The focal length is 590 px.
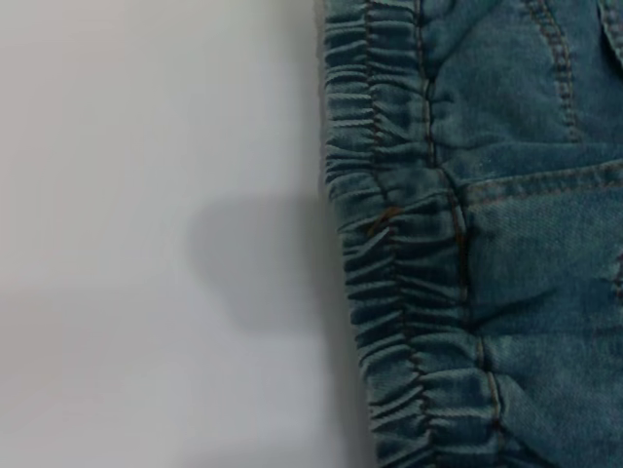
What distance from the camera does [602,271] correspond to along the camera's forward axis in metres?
0.23

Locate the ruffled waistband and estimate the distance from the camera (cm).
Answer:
(409, 253), 22.7 cm

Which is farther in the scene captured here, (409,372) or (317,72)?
(317,72)

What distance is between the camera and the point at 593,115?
259mm

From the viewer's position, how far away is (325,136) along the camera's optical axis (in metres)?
0.26

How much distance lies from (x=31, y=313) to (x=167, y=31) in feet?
0.45

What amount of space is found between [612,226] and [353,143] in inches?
4.14

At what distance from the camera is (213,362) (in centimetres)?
22.1

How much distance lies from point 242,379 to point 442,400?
7.2 centimetres

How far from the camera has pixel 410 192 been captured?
0.771ft

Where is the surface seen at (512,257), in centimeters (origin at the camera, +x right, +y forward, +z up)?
(7.8, 22.3, -0.8)

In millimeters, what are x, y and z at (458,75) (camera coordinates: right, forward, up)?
(66, 256, 69)

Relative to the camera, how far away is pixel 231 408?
21.6 cm

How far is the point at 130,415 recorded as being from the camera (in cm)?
21.4

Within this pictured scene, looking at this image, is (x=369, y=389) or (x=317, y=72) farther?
(x=317, y=72)

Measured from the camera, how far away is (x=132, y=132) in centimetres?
25.2

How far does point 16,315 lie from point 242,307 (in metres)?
0.08
